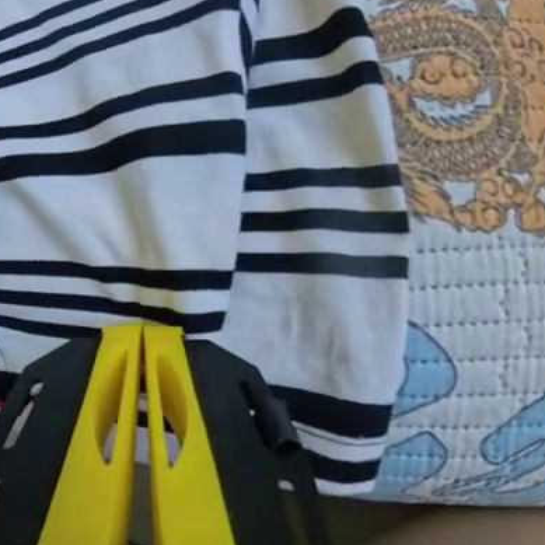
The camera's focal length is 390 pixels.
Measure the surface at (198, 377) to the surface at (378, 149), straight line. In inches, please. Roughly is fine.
4
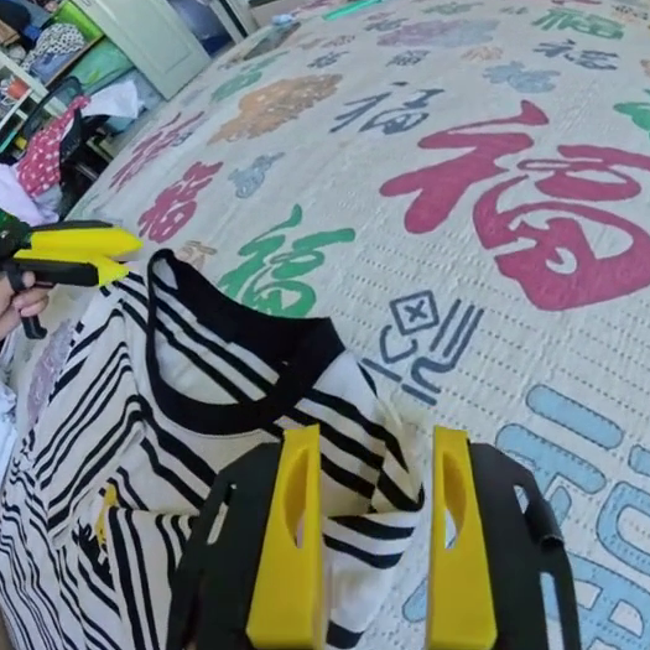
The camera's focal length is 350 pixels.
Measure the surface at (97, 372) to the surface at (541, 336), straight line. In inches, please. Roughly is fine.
15
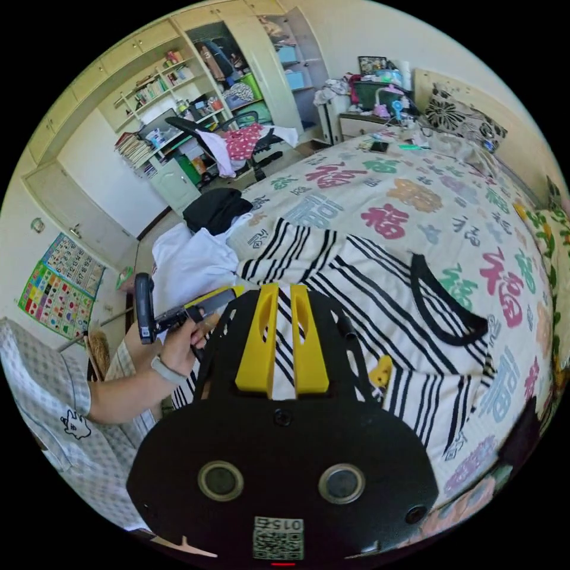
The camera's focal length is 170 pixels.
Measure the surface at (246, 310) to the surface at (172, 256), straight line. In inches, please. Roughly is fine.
16
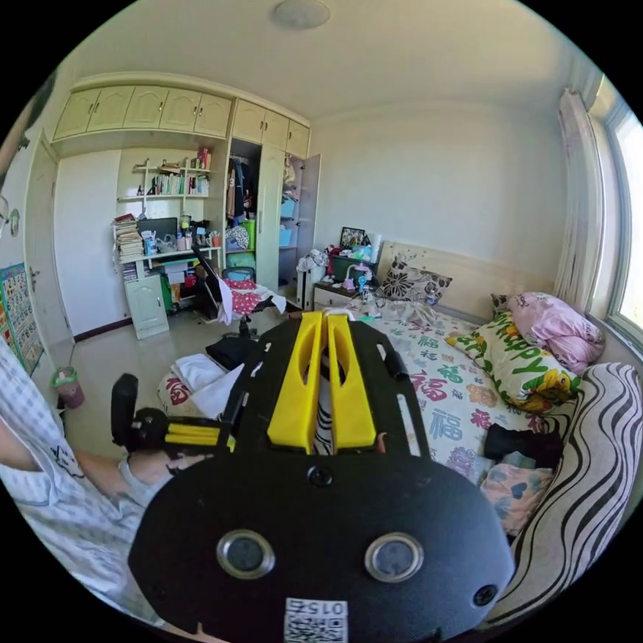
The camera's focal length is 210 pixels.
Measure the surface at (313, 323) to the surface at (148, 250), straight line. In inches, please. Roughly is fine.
95
